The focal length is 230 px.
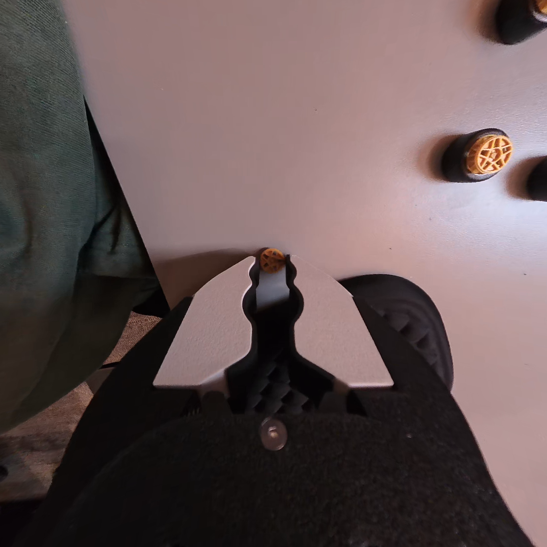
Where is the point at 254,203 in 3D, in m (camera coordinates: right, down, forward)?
(-0.011, -0.042, 0.137)

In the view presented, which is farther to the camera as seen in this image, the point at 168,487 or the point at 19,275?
the point at 19,275

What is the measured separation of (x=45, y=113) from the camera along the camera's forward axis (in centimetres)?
10.2

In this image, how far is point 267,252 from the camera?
14.2 centimetres

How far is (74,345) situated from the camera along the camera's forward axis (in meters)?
0.160

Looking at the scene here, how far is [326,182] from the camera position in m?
0.132

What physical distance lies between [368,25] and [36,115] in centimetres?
15.4

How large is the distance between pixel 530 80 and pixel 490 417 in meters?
0.234

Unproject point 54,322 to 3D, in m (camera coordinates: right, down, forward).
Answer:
(-0.130, 0.029, 0.137)

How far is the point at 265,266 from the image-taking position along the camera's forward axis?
0.147 m

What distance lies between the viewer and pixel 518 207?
0.132 m

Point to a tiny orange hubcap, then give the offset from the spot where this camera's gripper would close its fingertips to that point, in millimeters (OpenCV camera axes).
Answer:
(271, 260), offset (-1, 0, 1)

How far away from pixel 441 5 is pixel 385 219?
0.312ft

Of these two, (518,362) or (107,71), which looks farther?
(518,362)

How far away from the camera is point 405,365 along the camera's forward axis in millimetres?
68

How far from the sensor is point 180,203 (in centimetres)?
13.8

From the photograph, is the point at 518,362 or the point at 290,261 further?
the point at 518,362

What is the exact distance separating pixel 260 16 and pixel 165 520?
0.176 meters
